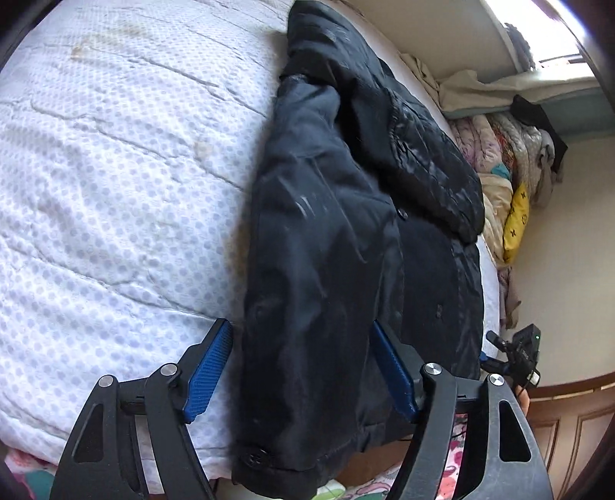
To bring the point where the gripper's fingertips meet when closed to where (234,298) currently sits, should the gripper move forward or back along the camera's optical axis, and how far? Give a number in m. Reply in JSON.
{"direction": "back", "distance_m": 0.024}

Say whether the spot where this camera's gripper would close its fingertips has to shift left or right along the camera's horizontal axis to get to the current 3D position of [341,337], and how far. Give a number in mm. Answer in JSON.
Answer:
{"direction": "right", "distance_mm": 21}

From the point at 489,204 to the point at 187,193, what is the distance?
0.964 meters

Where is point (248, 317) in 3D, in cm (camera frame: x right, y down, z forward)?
(-2.2, 2.3, 9.5)

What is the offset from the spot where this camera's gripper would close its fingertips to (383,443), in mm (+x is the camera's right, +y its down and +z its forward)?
(73, 124, 22)

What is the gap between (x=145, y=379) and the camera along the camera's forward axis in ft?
0.209

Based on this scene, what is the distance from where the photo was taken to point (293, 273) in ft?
0.306

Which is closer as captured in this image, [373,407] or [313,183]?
[313,183]

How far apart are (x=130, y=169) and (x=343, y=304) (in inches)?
4.72

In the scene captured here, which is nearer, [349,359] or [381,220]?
[349,359]

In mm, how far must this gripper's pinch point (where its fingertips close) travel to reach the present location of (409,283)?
114

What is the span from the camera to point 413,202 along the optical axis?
0.738 ft

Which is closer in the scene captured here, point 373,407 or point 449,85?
point 373,407

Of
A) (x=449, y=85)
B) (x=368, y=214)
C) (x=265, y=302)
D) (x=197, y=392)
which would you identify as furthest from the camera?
(x=449, y=85)

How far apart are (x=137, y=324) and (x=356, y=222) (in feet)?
0.385

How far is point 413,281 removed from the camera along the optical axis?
0.642 ft

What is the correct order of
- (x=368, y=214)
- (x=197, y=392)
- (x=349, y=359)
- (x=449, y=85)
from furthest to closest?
(x=449, y=85) > (x=368, y=214) > (x=349, y=359) > (x=197, y=392)

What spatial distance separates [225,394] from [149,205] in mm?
90

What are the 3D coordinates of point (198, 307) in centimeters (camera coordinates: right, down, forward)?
(-4.4, 1.9, 9.4)

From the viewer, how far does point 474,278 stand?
33.7 centimetres

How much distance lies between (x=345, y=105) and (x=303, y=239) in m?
0.132

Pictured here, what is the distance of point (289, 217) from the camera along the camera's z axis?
0.097 meters

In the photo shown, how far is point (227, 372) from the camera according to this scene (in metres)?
0.096

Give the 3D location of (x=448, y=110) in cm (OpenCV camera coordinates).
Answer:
(60.5, -61.5, 67.6)

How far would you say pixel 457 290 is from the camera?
26.7 centimetres

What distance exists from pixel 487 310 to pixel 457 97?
2.814 feet

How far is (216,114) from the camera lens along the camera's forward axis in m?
0.116
